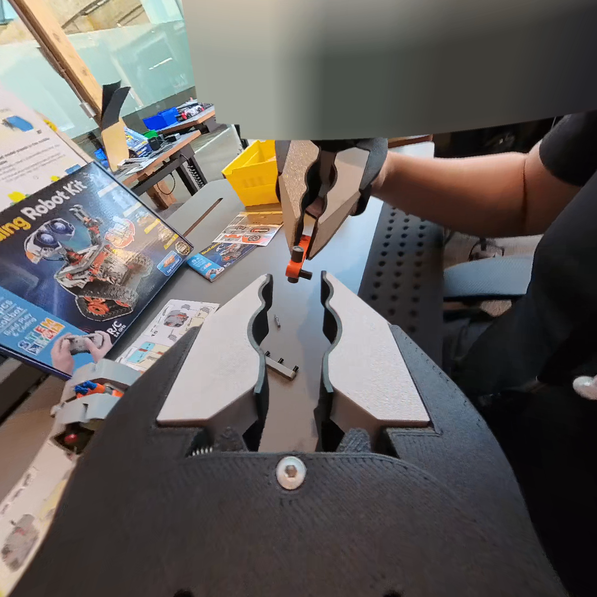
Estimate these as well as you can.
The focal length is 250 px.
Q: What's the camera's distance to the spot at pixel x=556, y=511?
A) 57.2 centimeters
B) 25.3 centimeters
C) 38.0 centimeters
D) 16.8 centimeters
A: D
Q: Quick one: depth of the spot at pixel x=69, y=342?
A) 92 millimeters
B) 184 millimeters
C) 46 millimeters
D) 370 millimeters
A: D
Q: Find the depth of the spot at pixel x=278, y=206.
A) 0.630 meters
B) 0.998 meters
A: A
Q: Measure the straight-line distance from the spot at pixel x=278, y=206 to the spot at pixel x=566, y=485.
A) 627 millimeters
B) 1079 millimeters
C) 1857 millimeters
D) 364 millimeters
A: A
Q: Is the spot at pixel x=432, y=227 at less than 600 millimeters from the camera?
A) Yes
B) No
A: A
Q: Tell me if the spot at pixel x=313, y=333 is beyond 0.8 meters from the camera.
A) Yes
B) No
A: B
